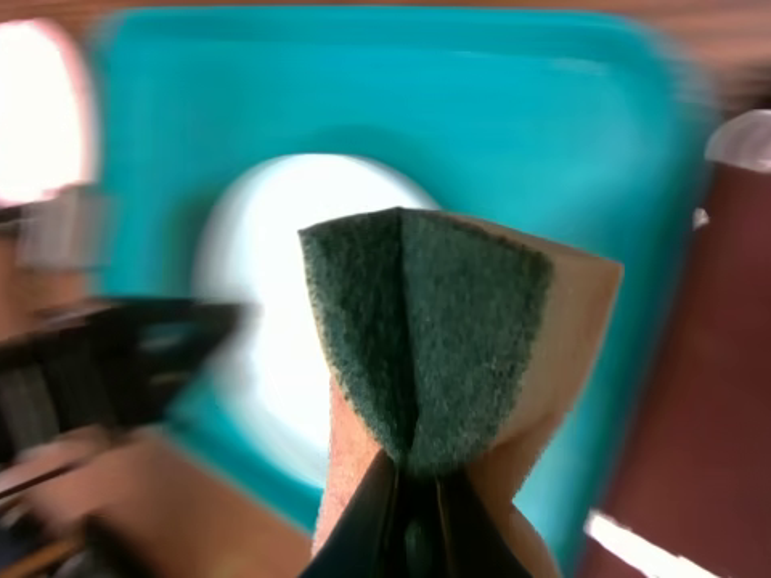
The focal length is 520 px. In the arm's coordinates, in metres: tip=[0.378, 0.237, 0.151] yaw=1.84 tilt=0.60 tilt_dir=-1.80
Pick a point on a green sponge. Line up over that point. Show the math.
Green sponge: pixel (436, 294)
Spot straight below the gripper: (597, 322)
Offset right in the image ≈ 0.005 m (as if seen from straight overhead; perspective puts the point's pixel left of the landing spot)
Offset up in the image ≈ 0.035 m
Image right, in the arm's axes = (cos(yaw), sin(yaw)) = (cos(1.84), sin(1.84)) = (-0.266, 0.964)
Image up, in the arm's axes = (-sin(yaw), cos(yaw)) = (-0.964, -0.266)
Move = offset right × image right + offset up × image up = 0.005 × (-0.266, 0.964) + 0.035 × (-0.964, -0.266) = (-0.035, -0.004) m
Target = tip + move = (0.378, 0.237) + (-0.035, -0.004) = (0.343, 0.233) m
Length of the move = √((-0.035)² + (-0.004)²) = 0.035 m
Lined up already (within 0.02 m)? 0.035 ≥ 0.02, so no
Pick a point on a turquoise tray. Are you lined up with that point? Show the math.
Turquoise tray: pixel (521, 105)
Spot straight below the gripper: (597, 322)
Offset right in the image ≈ -0.038 m
Offset up in the image ≈ 0.095 m
Image right, in the arm's axes = (cos(yaw), sin(yaw)) = (cos(1.84), sin(1.84)) = (-0.266, 0.964)
Image up, in the arm's axes = (-sin(yaw), cos(yaw)) = (-0.964, -0.266)
Move = offset right × image right + offset up × image up = -0.038 × (-0.266, 0.964) + 0.095 × (-0.964, -0.266) = (-0.081, -0.062) m
Target = tip + move = (0.378, 0.237) + (-0.081, -0.062) = (0.297, 0.175) m
Length of the move = √((-0.081)² + (-0.062)²) = 0.102 m
Lined up (within 0.02 m)? 0.102 ≥ 0.02, so no
